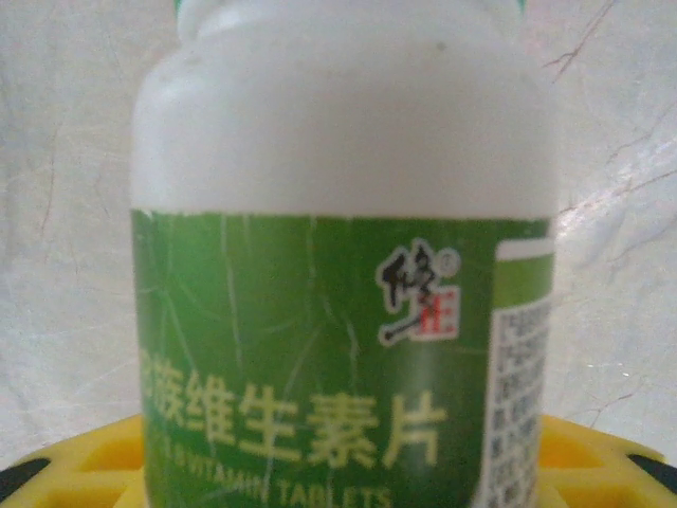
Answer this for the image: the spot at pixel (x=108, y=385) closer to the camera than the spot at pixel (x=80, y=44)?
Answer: No.
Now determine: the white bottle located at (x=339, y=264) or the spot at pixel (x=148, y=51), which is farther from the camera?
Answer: It's the spot at pixel (x=148, y=51).
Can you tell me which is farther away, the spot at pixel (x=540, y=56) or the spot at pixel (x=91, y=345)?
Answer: The more distant is the spot at pixel (x=91, y=345).
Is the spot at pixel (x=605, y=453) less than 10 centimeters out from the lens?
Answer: Yes.
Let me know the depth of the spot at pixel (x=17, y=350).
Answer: Estimated at 17.3 centimeters.
